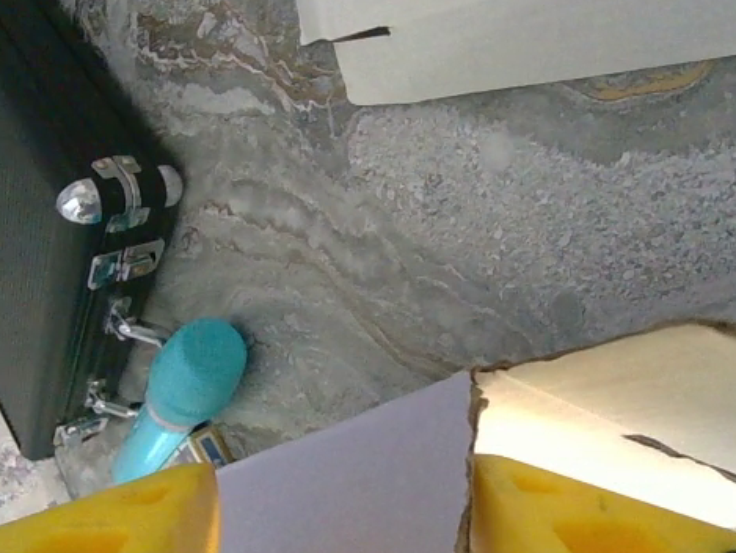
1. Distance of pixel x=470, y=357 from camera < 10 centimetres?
No.
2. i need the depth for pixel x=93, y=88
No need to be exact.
32 centimetres.
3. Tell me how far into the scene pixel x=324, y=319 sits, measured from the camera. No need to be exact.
28 centimetres.
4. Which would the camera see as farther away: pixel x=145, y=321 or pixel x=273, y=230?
Pixel x=145, y=321.
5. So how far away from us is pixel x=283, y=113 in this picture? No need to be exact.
26 centimetres.
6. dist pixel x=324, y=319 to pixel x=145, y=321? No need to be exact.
14 centimetres.
